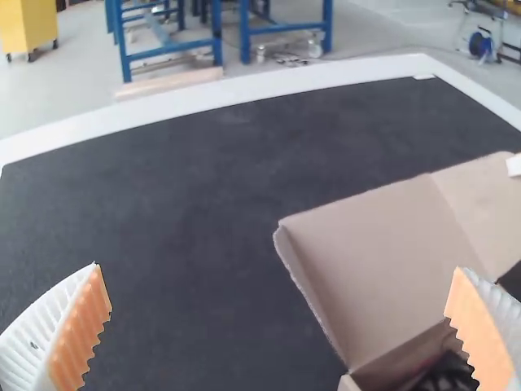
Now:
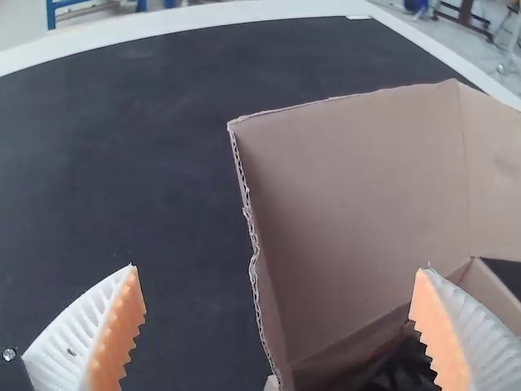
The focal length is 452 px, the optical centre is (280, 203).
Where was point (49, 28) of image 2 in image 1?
[125, 80]
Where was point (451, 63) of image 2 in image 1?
[503, 113]
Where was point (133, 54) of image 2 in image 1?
[226, 121]
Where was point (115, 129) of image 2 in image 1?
[217, 190]
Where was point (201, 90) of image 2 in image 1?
[290, 154]
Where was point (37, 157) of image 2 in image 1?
[148, 212]
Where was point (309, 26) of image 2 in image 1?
[380, 89]
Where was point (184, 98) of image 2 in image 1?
[275, 162]
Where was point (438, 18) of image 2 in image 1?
[501, 61]
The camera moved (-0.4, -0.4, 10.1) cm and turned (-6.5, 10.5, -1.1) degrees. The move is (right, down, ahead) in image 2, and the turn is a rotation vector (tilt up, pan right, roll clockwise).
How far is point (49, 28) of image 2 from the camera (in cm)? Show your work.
In image 1: (125, 80)
Lens distortion: too large to triangulate
Depth by eye ≈ 240.4 cm
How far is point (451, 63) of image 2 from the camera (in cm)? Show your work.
In image 1: (503, 113)
Lens distortion: too large to triangulate
Depth by eye ≈ 79.4 cm
